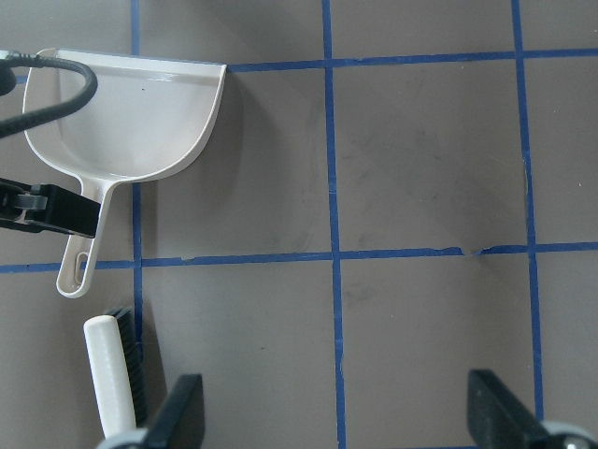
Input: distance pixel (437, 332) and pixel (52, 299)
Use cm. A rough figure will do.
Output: 47
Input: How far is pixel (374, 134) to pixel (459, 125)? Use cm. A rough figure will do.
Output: 10
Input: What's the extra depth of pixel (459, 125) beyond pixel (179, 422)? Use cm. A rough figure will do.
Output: 41
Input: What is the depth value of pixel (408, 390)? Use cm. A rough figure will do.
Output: 52
